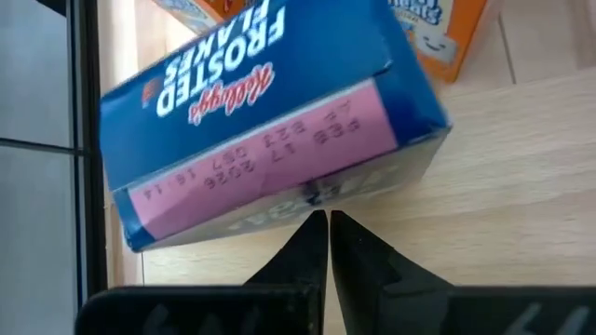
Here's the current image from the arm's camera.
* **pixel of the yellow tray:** No yellow tray in view.
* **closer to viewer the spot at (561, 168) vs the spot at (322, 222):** The spot at (322, 222).
